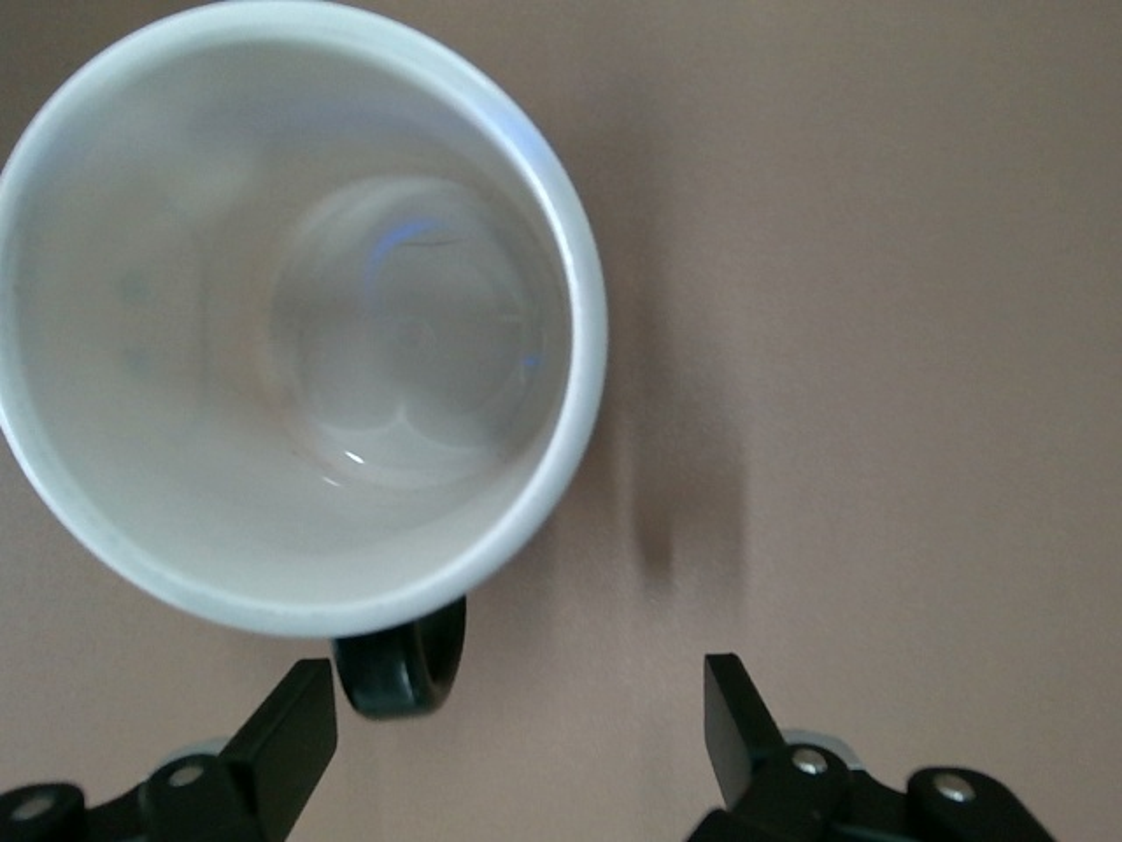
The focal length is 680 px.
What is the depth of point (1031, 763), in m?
0.202
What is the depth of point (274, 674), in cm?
19.8
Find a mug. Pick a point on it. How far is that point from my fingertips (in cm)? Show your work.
Where the fingertips would meet: at (520, 670), depth ≈ 16.4 cm
Mug: at (305, 314), depth ≈ 18.6 cm
Ahead = object depth - fingertip depth = 18.6 - 16.4 = 2.2 cm
Right of the fingertips ≈ -6.0 cm
Down from the fingertips ≈ -9.0 cm
Total distance = sqrt(ahead^2 + right^2 + down^2) = sqrt(2.2^2 + (-6.0)^2 + (-9.0)^2) = 11.0 cm
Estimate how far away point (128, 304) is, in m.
0.127
